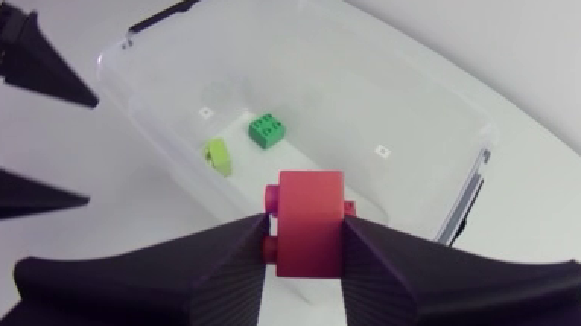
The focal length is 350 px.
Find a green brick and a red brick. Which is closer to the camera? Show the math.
Green brick: at (268, 128), depth ≈ 40.5 cm
Red brick: at (309, 223), depth ≈ 10.0 cm
Compare the depths: 10.0 < 40.5
Closer: red brick
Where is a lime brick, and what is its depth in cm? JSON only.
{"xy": [219, 154], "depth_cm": 36.3}
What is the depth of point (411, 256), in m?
0.061
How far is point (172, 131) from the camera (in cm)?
20.8
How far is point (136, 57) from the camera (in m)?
0.264
